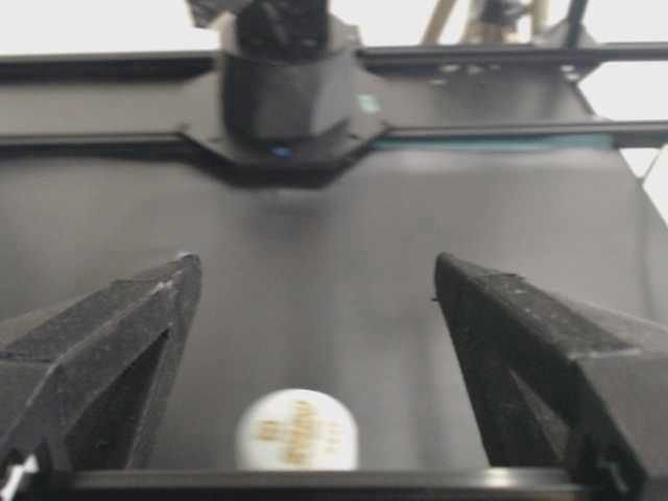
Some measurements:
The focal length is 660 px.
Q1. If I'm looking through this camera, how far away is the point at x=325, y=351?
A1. 316 millimetres.

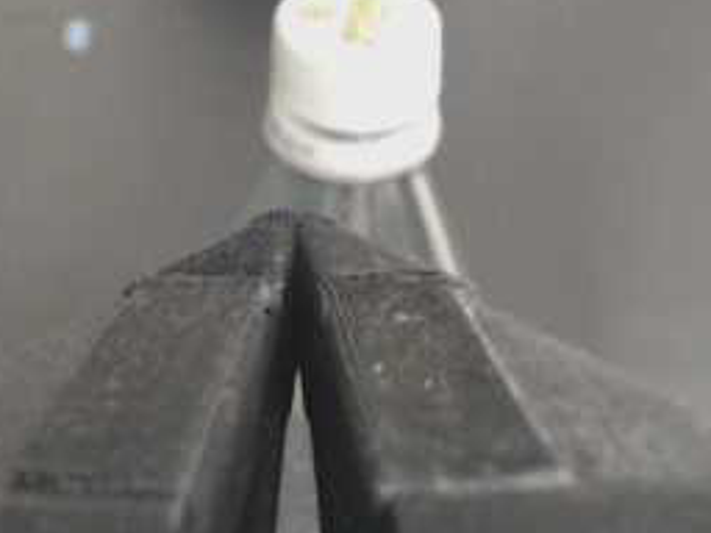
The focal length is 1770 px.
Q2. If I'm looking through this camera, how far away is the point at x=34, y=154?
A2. 468 millimetres.

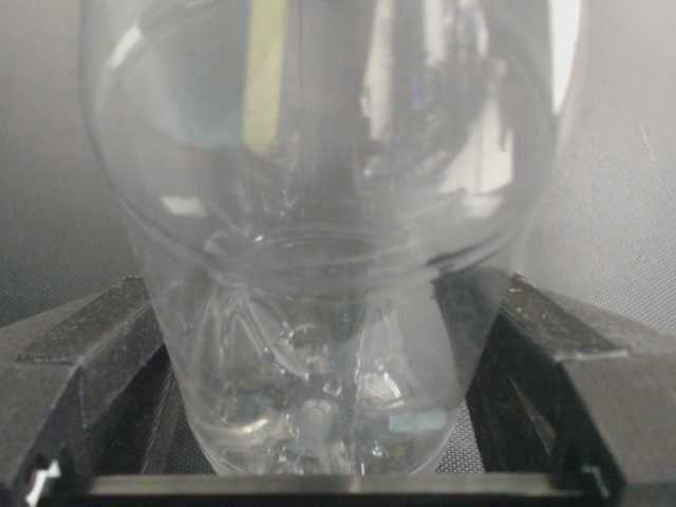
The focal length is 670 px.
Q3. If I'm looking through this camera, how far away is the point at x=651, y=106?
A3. 190 millimetres.

